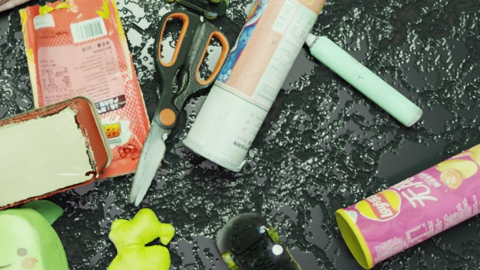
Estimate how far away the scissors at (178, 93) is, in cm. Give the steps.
Edge pixels: (200, 16), (137, 205)
Actual span across the view: about 22.0 cm
Span in pixels = sqrt((200 - 137)^2 + (205 - 16)^2) = 199 px
Focal length: about 710 px
Depth = focal length * actual span / span in pixels = 710 * 22.0 / 199 = 78.5 cm
